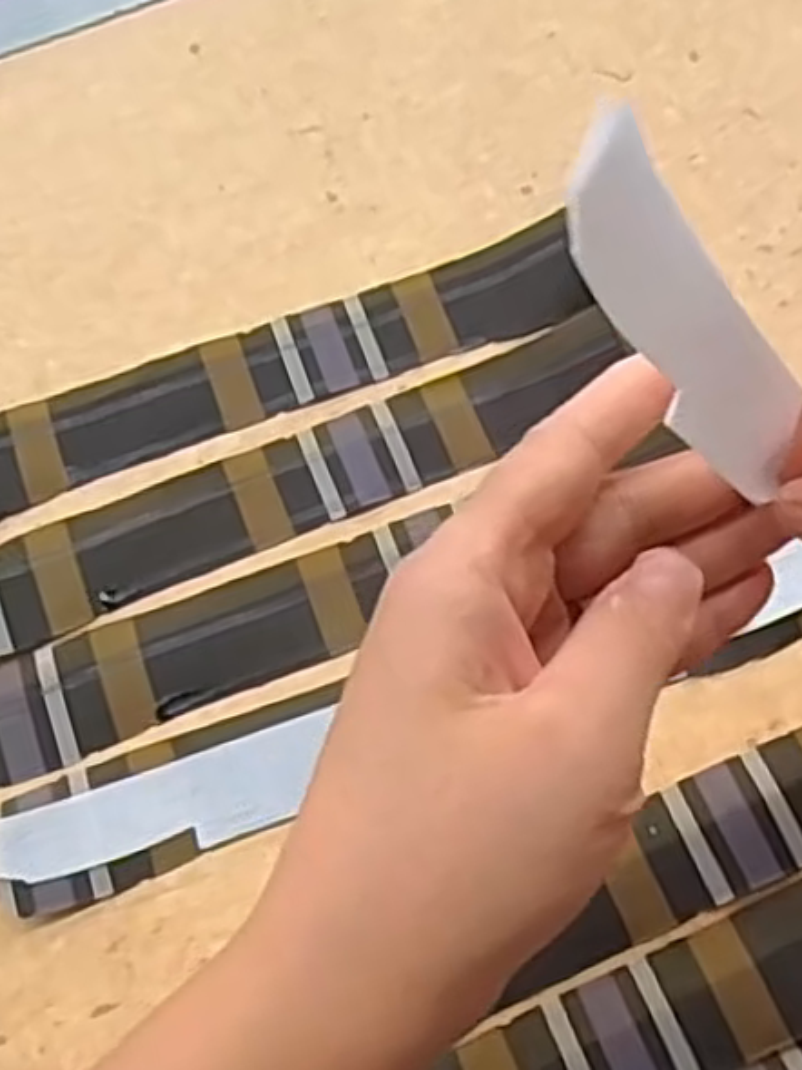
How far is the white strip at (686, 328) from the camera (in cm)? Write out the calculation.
Endpoints: (578, 152), (777, 477)
Physical span ≈ 6.4 cm
Span in pixels = √((777 − 578)² + (477 − 152)²) = 381 px
Focal length ≈ 1160 px
Distance = focal length × physical span ÷ span in pixels = 1160 × 6.4 ÷ 381 = 19.5 cm
